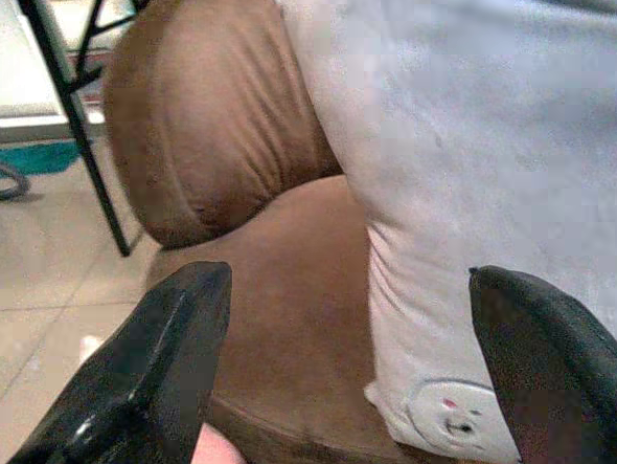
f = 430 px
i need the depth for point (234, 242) ~0.580 m
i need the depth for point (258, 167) ~0.642 m
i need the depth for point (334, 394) ~0.390 m
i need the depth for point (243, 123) ~0.610 m
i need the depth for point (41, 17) ~0.881 m
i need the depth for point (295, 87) ~0.674 m
